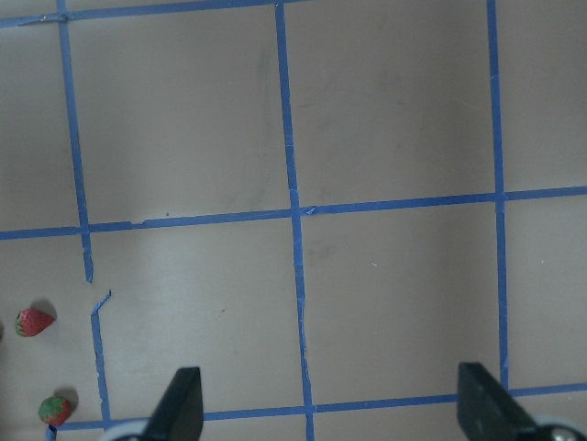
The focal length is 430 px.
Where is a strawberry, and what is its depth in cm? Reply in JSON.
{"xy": [31, 321], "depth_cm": 47.5}
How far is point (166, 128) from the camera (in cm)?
48.1
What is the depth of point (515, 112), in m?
0.48
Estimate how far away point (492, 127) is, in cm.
48.2
